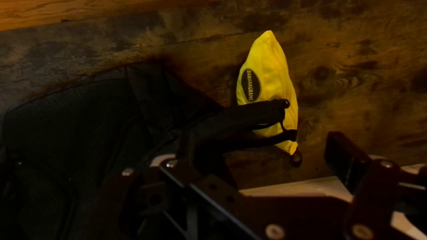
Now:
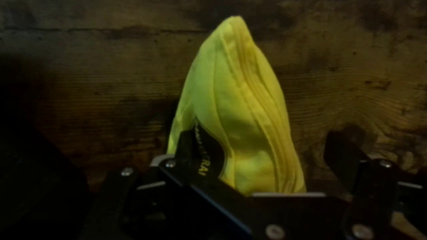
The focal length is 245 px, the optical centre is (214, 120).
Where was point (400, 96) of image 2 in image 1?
[346, 48]
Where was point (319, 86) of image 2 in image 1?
[302, 49]
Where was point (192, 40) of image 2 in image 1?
[239, 37]
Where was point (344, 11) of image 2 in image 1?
[311, 11]
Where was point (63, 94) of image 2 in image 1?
[188, 68]
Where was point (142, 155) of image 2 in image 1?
[222, 91]
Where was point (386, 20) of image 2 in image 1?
[334, 12]
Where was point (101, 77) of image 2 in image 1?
[202, 59]
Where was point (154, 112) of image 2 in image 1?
[225, 71]
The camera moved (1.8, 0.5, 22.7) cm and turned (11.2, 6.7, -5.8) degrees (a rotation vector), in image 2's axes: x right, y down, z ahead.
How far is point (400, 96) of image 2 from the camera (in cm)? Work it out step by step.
Match in image 1: (346, 48)
Lens distortion: small
Corrected for the turn = (346, 48) rotated by (-11.2, -6.7, 5.8) degrees = (311, 111)
Parallax in x = 311 − 400 = -89 px
Pixels from centre = 311 − 214 = 97 px
Depth = (focal length × move right − pixels from centre × move ahead) / parallax = (245 × 1.8 − 97 × 22.7) / (-89) = (441 − 2201.9) / (-89) = -1760.9 / (-89) = 19.8 cm
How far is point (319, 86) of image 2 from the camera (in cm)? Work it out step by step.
Match in image 1: (302, 49)
Lens distortion: small
Corrected for the turn = (302, 49) rotated by (-11.2, -6.7, 5.8) degrees = (272, 107)
Parallax in x = 272 − 319 = -47 px
Pixels from centre = 272 − 214 = 58 px
Depth = (focal length × move right − pixels from centre × move ahead) / parallax = (245 × 1.8 − 58 × 22.7) / (-47) = (441 − 1316.6) / (-47) = -875.6 / (-47) = 18.6 cm
